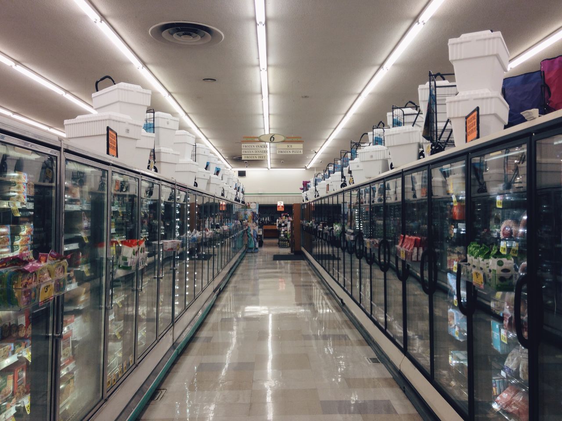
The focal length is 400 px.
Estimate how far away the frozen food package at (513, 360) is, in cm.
218.2
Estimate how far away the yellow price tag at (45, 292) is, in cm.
175.4
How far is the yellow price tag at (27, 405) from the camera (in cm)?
197.0
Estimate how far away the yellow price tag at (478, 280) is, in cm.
209.4
